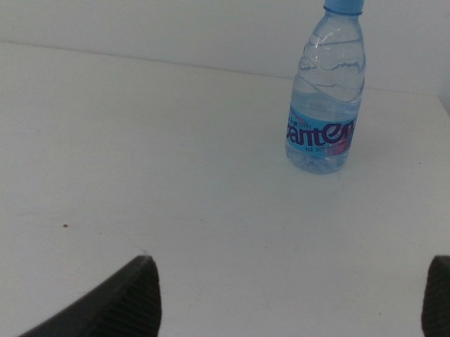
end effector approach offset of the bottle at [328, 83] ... 29 centimeters.
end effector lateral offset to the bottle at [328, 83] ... 5 centimeters right.
